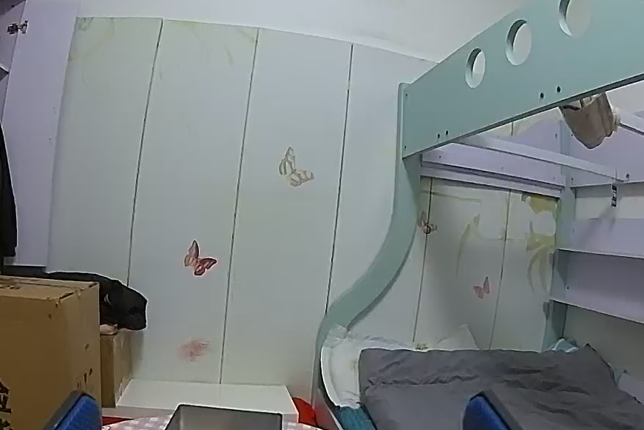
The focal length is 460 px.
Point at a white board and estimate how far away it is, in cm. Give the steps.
Pixel: (279, 273)
Opposite edges: (237, 208), (334, 219)
Size in pixels = √((334 - 237)² + (219 - 208)²) = 98 px
Real size ≈ 38.2 cm
Depth = focal length · real size / size in pixels = 460 · 38.2 / 98 = 179.3 cm
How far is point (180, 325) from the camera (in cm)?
174.2
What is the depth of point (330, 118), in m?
1.749
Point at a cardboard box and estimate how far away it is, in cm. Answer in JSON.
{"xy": [115, 347], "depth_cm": 142.1}
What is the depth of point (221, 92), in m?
1.691
